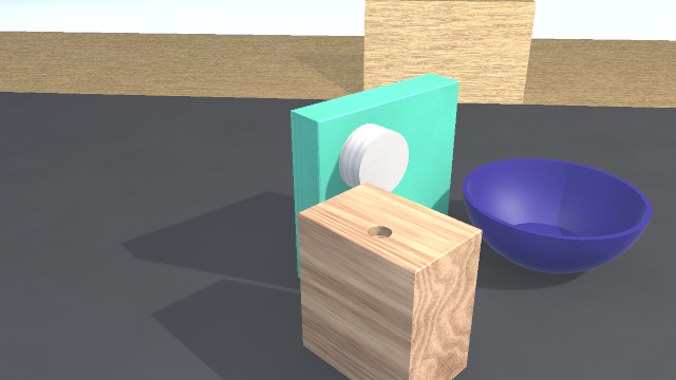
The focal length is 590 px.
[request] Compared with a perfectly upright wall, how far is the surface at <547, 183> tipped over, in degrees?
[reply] 23 deg.
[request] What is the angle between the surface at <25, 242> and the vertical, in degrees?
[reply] 90 deg.
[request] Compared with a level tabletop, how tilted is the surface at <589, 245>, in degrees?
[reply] 80 deg.
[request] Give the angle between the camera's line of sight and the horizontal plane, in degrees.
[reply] 26 deg.
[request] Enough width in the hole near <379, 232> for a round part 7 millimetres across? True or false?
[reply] True.
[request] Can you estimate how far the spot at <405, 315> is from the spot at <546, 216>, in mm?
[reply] 204 millimetres.
